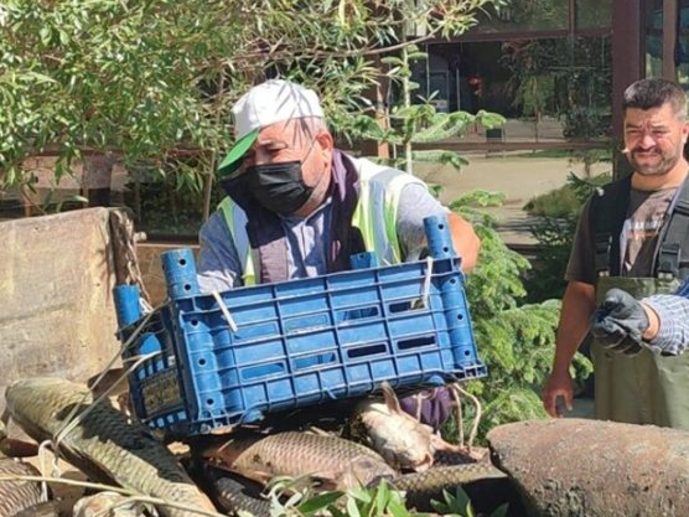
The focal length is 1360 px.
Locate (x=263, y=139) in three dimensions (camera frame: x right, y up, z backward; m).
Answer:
(-0.22, 0.33, -3.76)

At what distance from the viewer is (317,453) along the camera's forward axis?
3.20 meters

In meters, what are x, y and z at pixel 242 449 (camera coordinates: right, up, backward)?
(-0.25, -0.47, -3.35)

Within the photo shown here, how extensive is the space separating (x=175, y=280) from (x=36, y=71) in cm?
247

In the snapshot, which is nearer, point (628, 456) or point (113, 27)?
point (628, 456)

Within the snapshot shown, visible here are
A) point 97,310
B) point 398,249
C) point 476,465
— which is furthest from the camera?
point 97,310

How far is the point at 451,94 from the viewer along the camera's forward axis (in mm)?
10113

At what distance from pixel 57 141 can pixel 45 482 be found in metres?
2.81

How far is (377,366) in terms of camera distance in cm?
338

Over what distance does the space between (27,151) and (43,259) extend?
0.84 m

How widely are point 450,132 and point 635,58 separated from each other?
9.64 feet

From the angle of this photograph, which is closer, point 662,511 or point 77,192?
point 662,511

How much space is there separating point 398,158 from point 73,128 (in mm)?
2186

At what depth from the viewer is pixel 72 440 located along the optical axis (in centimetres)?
373

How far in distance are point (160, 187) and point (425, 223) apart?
6110 millimetres

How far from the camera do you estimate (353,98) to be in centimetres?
709

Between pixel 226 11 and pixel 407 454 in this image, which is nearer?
pixel 407 454

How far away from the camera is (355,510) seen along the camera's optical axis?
262 cm

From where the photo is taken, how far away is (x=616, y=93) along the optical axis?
9441 millimetres

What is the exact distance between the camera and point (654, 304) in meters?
3.46

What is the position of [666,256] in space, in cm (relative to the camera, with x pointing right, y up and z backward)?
(104, 1, -433)

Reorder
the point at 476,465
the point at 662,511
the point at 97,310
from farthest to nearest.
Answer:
the point at 97,310 → the point at 476,465 → the point at 662,511

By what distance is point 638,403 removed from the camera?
4.50 meters
